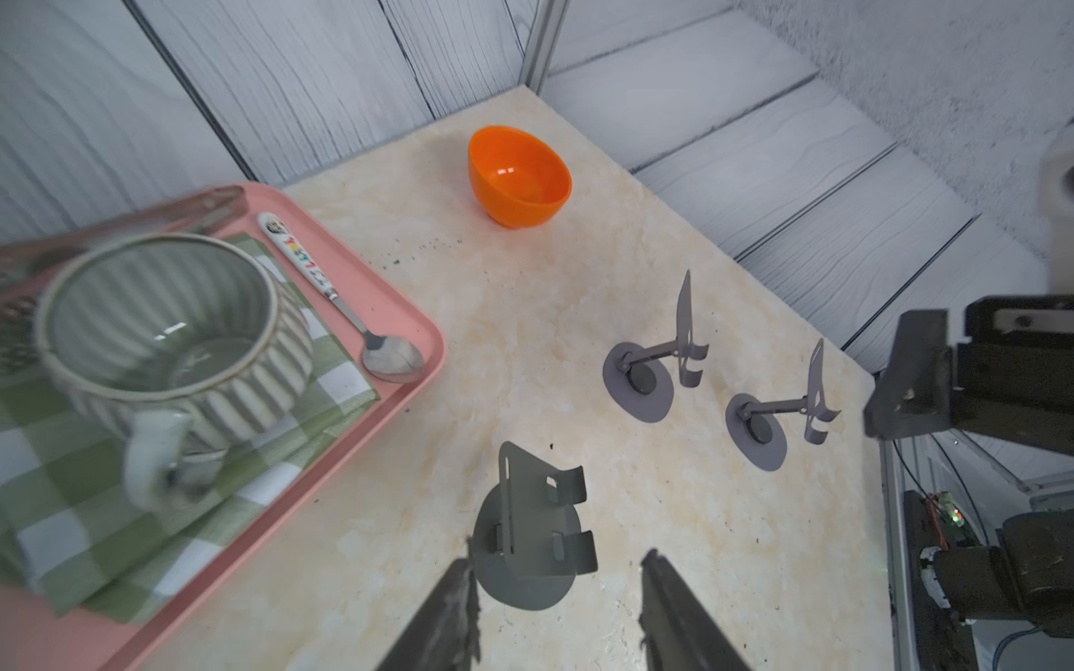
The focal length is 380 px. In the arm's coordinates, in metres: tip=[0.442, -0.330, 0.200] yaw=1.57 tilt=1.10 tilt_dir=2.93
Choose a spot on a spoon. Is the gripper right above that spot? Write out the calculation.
Spoon: at (393, 362)
Spot straight below the gripper: (440, 604)
Gap right in the image: about -0.059 m
Gap up in the image: about 0.139 m
Image right, in the arm's axes = (cos(yaw), sin(yaw)) = (cos(1.57), sin(1.57)) = (0.001, 1.000)
Image up, in the arm's axes = (-sin(yaw), cos(yaw)) = (-1.000, 0.001)
Move = gap right * image right + gap up * image up = -0.059 * (0.001, 1.000) + 0.139 * (-1.000, 0.001) = (-0.139, -0.059) m
Target = tip + move = (0.442, -0.330) + (-0.139, -0.059) = (0.303, -0.389) m
Distance to move = sqrt((-0.139)^2 + (-0.059)^2) = 0.151 m
Lined up (within 0.02 m)? 0.151 >= 0.02, so no
